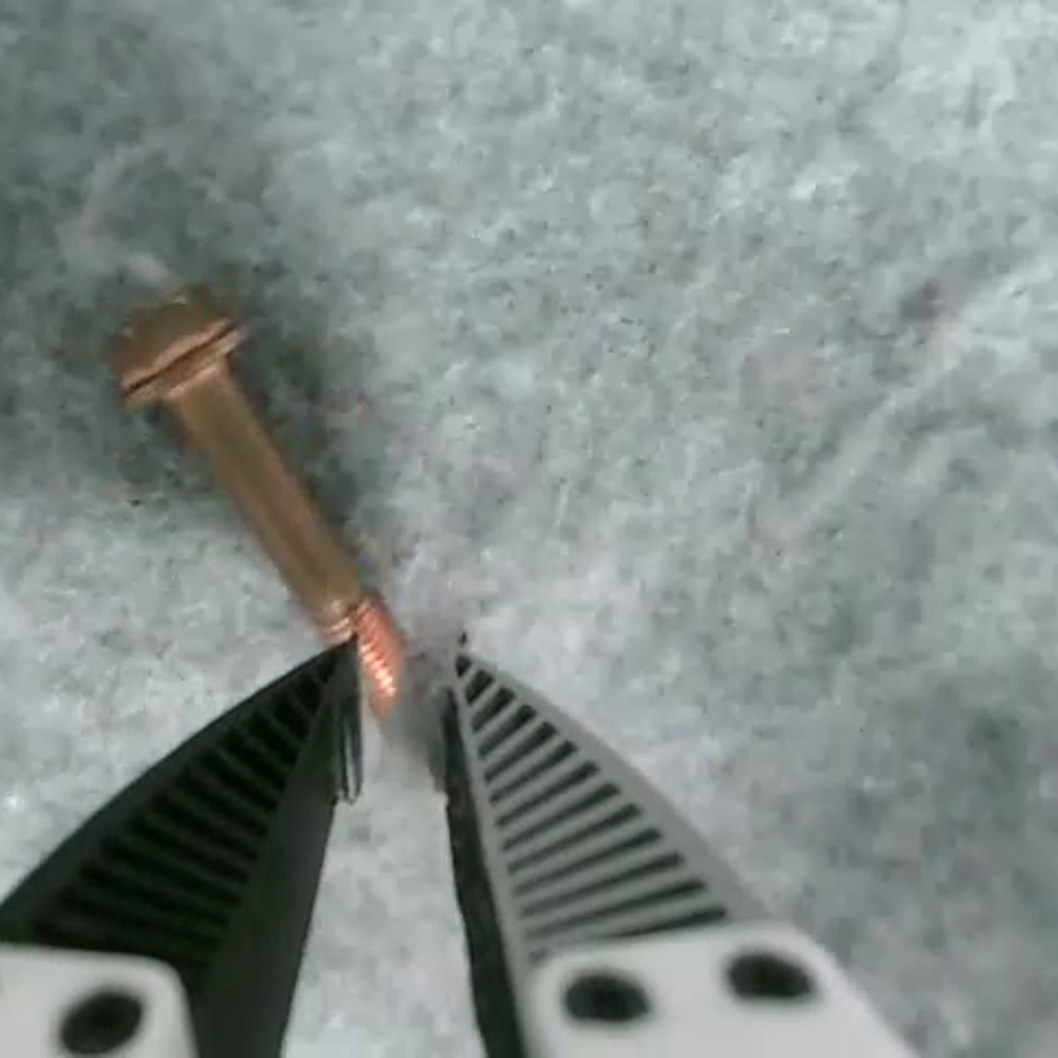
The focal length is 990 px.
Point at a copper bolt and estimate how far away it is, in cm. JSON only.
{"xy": [243, 461], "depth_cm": 12.9}
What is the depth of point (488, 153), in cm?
13.1
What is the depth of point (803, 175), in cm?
13.6
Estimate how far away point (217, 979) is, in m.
0.08
